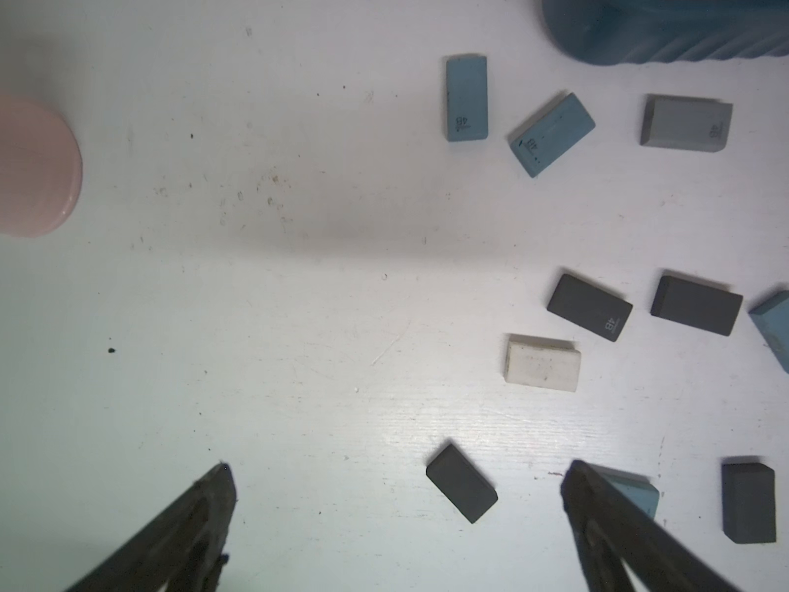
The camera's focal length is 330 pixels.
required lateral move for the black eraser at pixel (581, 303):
right
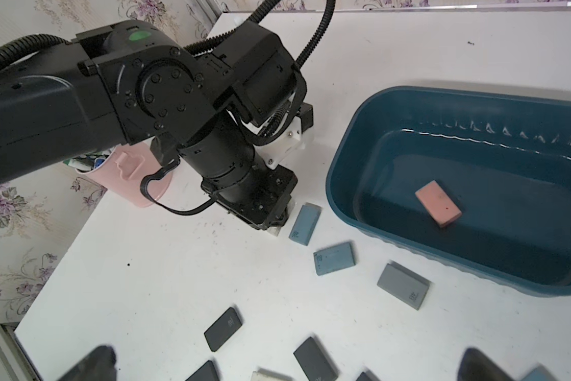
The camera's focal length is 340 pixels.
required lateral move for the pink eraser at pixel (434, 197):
right
